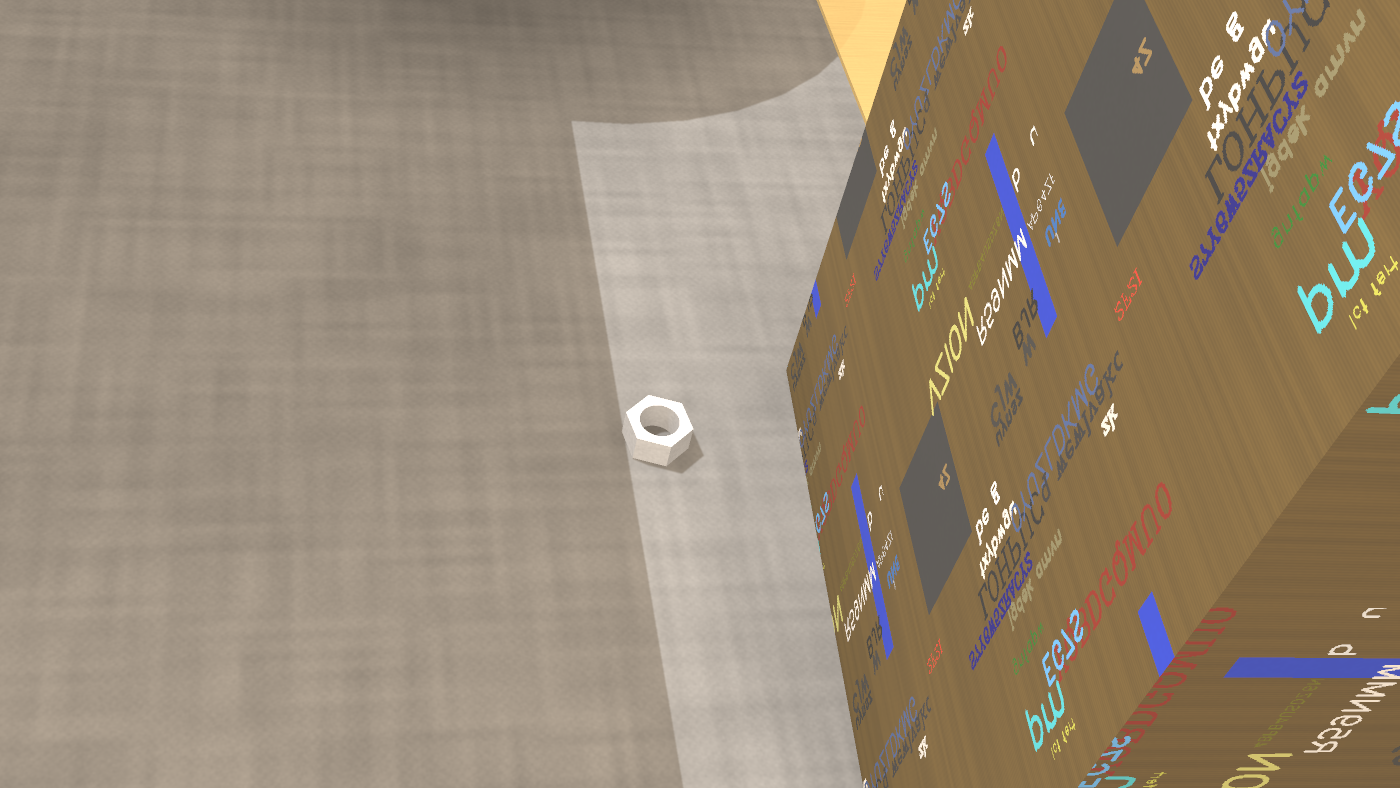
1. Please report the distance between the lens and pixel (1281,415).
0.163 metres.
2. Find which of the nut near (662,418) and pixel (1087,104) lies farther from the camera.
The nut near (662,418).
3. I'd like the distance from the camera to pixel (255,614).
0.296 metres.
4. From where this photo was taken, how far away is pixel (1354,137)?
0.153 metres.
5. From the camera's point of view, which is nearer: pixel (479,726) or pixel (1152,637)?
Pixel (1152,637).
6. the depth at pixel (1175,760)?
0.203 metres.
